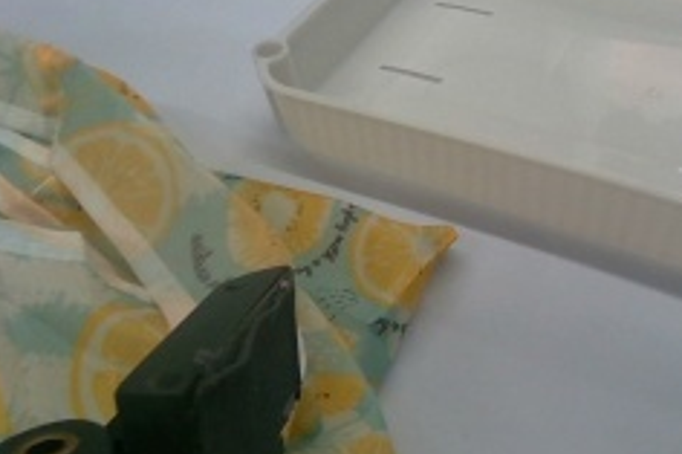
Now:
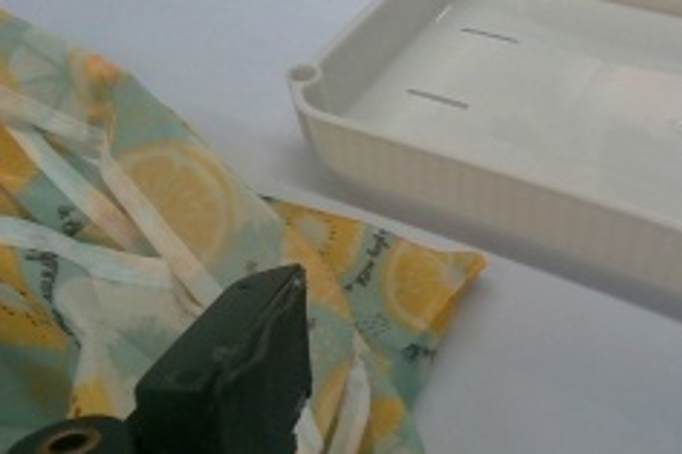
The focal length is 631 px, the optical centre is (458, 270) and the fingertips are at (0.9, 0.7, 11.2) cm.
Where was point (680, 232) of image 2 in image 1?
[653, 197]
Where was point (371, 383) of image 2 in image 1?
[330, 358]
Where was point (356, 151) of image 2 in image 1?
[327, 127]
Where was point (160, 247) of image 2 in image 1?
[106, 228]
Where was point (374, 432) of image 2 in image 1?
[329, 407]
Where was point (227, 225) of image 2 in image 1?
[172, 200]
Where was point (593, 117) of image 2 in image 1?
[574, 88]
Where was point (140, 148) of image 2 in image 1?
[84, 130]
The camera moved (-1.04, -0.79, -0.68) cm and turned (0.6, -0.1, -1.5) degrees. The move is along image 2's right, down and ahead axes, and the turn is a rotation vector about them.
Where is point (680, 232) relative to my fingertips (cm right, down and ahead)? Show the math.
Match in image 1: (653, 197)
Lens distortion: small
With the camera's turn undone = (653, 197) rotated by (-0.6, 0.1, 1.5) degrees = (656, 209)
Parallax in x = 656 − 680 = -24 px
Pixels from centre = 656 − 458 = 198 px
Depth = (focal length × move right − pixels from centre × move ahead) ÷ parallax = (631 × (-1.04) − 198 × (-0.68)) ÷ (-24) = (-656.24 − (-134.64)) ÷ (-24) = -521.6 ÷ (-24) = 21.7 cm
Right of the camera = (x − centre x) × depth ÷ focal length = (680 − 458) × 21.7 ÷ 631 = 7.6 cm
Down from the camera = (y − centre y) × depth ÷ focal length = (232 − 270) × 21.7 ÷ 631 = -1.3 cm
Offset = (right, down, depth) − fingertips = (7.6, -1.3, 21.7) − (0.9, 0.7, 11.2) = (6.7, -2.0, 10.5) cm
Between the fingers? no
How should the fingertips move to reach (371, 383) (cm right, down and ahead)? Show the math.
Match in image 1: (330, 358)
Lens distortion: small
With the camera's turn undone = (330, 358) rotated by (-0.6, 0.1, 1.5) degrees = (329, 361)
Parallax in x = 329 − 371 = -42 px
Pixels from centre = 329 − 458 = -129 px
Depth = (focal length × move right − pixels from centre × move ahead) ÷ parallax = (631 × (-1.04) − (-129) × (-0.68)) ÷ (-42) = (-656.24 − 87.72) ÷ (-42) = -743.96 ÷ (-42) = 17.7 cm
Right of the camera = (x − centre x) × depth ÷ focal length = (371 − 458) × 17.7 ÷ 631 = -2.4 cm
Down from the camera = (y − centre y) × depth ÷ focal length = (383 − 270) × 17.7 ÷ 631 = 3.2 cm
Offset = (right, down, depth) − fingertips = (-2.4, 3.2, 17.7) − (0.9, 0.7, 11.2) = (-3.3, 2.5, 6.5) cm
Between the fingers? no
